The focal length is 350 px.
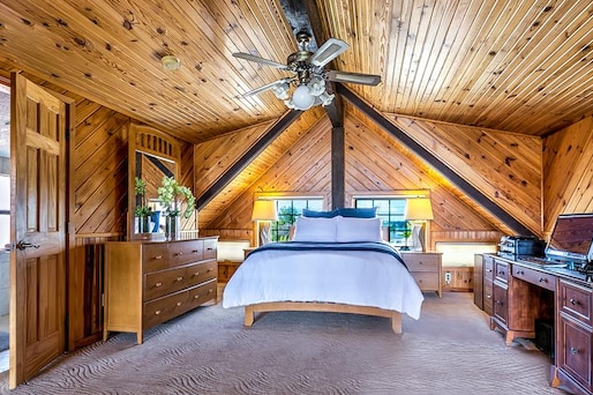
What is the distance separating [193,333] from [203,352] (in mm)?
587

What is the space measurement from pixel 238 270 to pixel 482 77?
2.93 m

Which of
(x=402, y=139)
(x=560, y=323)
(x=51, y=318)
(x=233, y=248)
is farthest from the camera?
(x=233, y=248)

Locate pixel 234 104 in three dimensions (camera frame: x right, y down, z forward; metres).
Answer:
(-0.71, -1.07, 4.07)

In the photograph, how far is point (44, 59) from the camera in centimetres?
256

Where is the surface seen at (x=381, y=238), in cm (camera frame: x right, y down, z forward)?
(117, 57, 470)

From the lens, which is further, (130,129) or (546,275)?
(130,129)

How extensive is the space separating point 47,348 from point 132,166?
1787mm

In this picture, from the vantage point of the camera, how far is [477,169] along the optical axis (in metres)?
4.16

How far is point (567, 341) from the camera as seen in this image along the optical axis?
2.05 m

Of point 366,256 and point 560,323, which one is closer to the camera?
point 560,323

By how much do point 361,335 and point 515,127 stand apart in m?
2.90

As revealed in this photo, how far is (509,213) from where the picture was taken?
14.0ft

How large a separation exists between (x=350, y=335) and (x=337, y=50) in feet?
8.07

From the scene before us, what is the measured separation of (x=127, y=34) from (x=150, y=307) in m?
2.30

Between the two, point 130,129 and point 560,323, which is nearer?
point 560,323

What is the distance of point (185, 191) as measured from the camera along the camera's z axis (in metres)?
4.21

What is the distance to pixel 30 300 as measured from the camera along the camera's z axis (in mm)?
2474

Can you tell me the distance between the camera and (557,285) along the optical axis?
86.2 inches

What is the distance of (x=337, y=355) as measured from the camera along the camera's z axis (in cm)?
272

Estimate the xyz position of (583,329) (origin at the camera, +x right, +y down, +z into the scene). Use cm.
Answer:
(161, 74, 187)

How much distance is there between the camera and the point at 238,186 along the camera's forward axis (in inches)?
221

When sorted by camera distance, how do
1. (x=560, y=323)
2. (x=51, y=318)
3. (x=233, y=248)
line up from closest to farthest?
1. (x=560, y=323)
2. (x=51, y=318)
3. (x=233, y=248)
